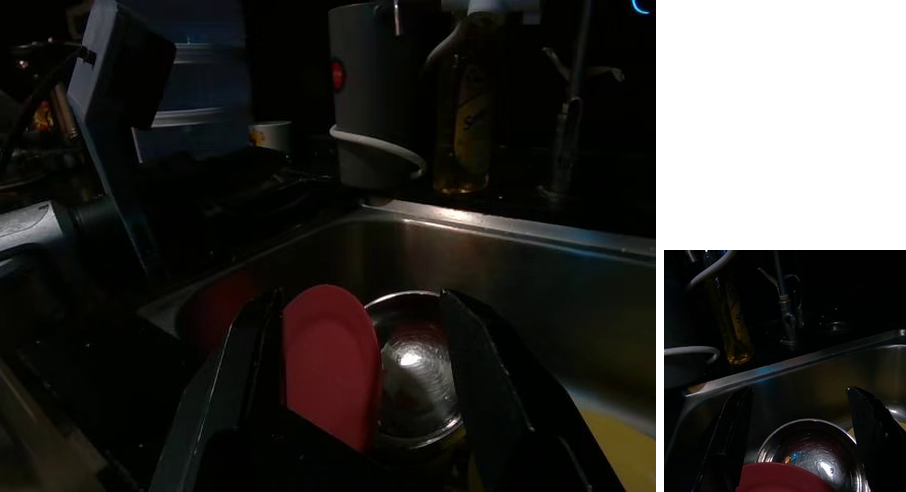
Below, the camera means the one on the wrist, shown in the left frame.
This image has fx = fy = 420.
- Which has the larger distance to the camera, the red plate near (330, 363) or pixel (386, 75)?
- pixel (386, 75)
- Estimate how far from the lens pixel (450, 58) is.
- 47.7 cm
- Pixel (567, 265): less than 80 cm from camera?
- yes
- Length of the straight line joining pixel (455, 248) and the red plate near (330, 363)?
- 21.9 cm
